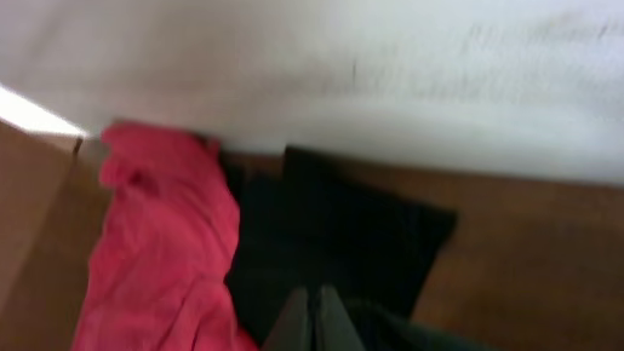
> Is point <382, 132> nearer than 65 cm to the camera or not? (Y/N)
Y
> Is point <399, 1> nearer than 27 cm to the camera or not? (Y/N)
Y
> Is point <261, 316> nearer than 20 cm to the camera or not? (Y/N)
N
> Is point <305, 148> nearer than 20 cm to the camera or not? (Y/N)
N
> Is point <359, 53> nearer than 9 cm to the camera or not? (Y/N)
N
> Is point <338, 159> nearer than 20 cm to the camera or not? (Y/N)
N
